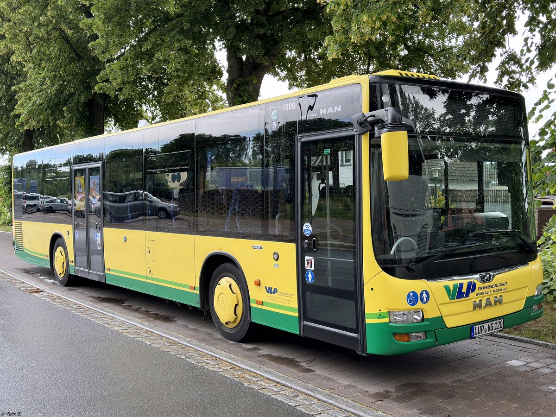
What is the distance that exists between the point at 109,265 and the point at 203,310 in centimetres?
322

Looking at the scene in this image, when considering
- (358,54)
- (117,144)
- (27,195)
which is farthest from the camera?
(358,54)

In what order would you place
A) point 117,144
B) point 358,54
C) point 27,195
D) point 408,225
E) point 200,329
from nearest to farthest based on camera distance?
point 408,225 < point 200,329 < point 117,144 < point 27,195 < point 358,54

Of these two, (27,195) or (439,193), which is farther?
(27,195)

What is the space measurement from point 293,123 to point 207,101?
21.5 meters

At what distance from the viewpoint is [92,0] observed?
19078mm

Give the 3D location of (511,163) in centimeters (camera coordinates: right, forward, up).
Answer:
(258, 630, 49)

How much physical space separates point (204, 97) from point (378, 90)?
20.5 m

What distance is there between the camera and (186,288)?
8398 mm

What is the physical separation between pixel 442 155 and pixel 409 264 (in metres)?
1.16

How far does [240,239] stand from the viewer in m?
7.28

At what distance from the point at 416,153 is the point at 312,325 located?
2.15 metres

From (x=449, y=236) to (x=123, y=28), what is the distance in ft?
51.7

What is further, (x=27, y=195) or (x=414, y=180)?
(x=27, y=195)

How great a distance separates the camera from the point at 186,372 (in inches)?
249

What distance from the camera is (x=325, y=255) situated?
6.00 metres

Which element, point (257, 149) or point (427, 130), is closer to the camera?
point (427, 130)

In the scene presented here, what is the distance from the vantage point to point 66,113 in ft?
80.3

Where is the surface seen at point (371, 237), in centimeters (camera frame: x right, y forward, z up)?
(89, 543, -28)

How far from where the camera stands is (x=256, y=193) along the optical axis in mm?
7055

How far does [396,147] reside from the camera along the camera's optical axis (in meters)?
4.99

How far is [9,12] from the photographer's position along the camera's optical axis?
76.9 ft

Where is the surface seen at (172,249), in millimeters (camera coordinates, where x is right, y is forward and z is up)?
(-1618, 8719, -620)
